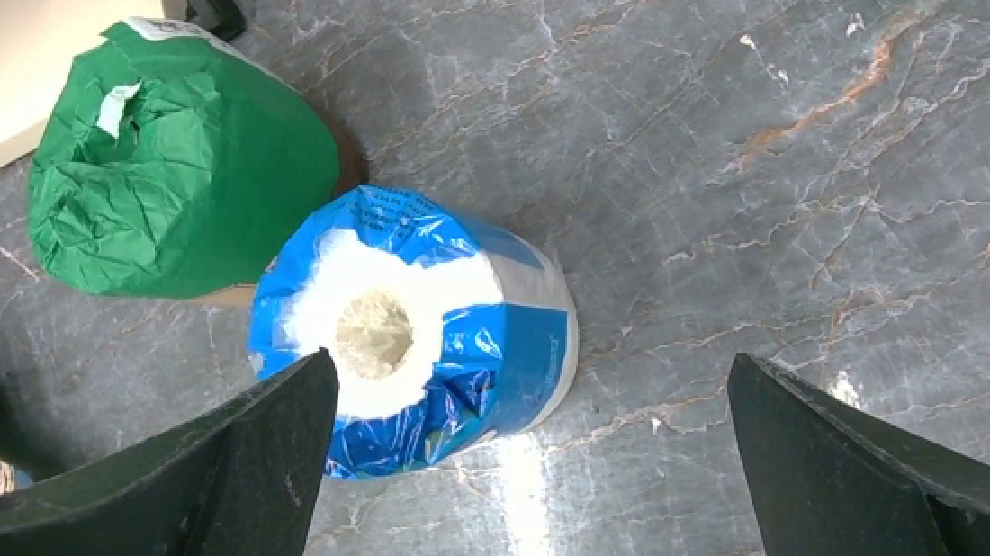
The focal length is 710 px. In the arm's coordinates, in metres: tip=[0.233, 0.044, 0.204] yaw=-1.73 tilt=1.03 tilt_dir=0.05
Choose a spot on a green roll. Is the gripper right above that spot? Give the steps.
Green roll: pixel (180, 161)
Spot straight below the gripper: (670, 364)
Error right in the picture ≈ -0.176 m
Error up in the picture ≈ 0.084 m
Picture right, in the arm's axes = (cos(yaw), sin(yaw)) = (cos(-1.73), sin(-1.73)) = (-0.159, -0.987)
Picture up, in the arm's axes = (-sin(yaw), cos(yaw)) = (0.987, -0.159)
Move = error right × picture right + error up × picture up = -0.176 × (-0.159, -0.987) + 0.084 × (0.987, -0.159) = (0.111, 0.160) m
Goal = tip + move = (0.233, 0.044) + (0.111, 0.160) = (0.344, 0.204) m
Length of the move = √(0.111² + 0.160²) = 0.195 m
Lined up (within 0.02 m)? 0.195 ≥ 0.02, so no
